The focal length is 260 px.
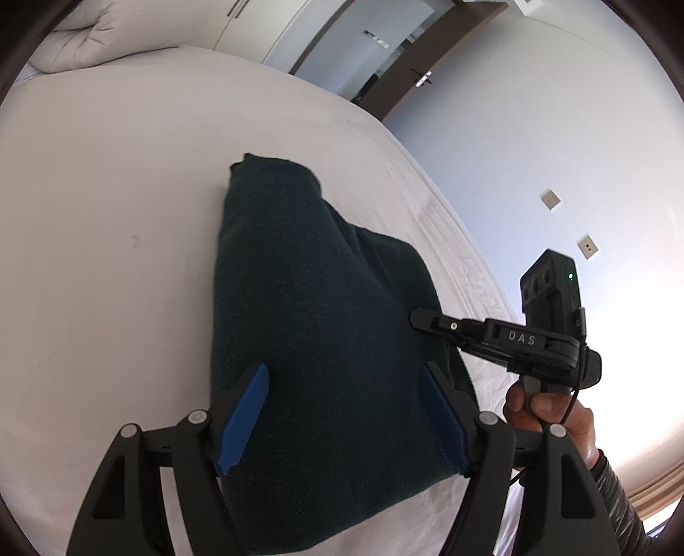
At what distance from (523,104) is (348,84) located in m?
2.340

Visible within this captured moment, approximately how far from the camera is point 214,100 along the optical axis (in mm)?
365

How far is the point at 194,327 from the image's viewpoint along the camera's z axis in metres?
0.161

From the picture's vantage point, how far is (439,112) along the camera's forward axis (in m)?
1.463

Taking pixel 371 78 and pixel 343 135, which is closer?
pixel 343 135

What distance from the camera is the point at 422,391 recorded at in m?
0.105

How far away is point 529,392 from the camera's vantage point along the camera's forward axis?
0.171 meters

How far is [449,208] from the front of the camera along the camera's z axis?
0.735m

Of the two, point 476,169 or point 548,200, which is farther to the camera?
point 476,169

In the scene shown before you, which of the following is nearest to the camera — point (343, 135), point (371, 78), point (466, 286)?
point (466, 286)

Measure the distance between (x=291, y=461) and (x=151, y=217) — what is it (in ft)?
0.718

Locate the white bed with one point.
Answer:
[106, 214]

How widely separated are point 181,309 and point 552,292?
0.936 ft

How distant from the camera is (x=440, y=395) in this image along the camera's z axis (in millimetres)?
88

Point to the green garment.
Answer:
[324,325]

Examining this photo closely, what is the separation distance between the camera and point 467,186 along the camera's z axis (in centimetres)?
138.4

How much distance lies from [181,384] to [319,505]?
0.107 meters

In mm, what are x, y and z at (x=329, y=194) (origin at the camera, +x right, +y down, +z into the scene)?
(-17, -147, 365)

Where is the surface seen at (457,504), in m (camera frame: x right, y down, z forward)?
(0.119, 0.215, 0.187)
